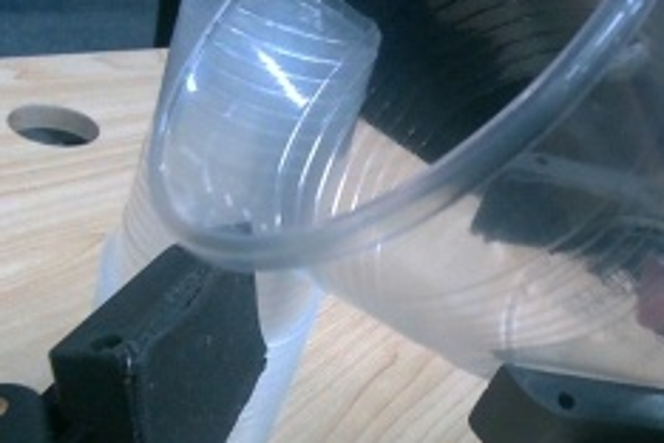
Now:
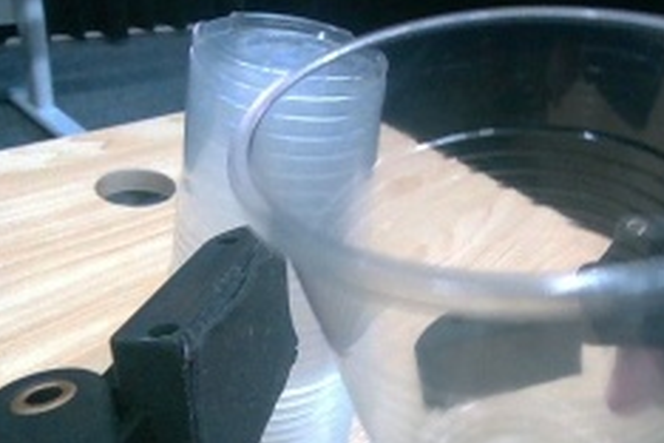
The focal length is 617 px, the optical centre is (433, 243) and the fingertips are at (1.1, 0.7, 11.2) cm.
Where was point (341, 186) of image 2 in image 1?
[321, 151]
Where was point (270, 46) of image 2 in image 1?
[268, 0]
